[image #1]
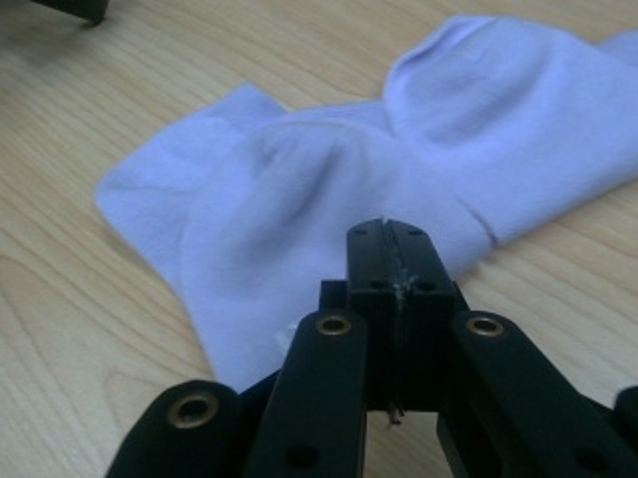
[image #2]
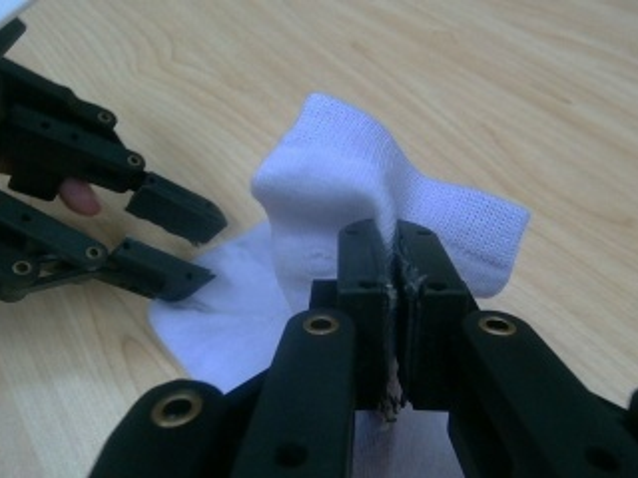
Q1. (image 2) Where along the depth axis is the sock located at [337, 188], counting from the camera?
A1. 4 in

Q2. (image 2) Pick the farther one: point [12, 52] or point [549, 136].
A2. point [12, 52]

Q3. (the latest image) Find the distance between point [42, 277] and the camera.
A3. 6 in

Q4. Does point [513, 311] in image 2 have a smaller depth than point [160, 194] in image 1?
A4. no

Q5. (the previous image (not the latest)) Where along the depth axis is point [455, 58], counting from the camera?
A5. 6 in

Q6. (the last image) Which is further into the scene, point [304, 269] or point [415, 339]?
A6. point [304, 269]

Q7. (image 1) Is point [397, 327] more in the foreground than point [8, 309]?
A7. yes

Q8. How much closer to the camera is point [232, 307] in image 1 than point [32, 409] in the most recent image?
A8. 3 in

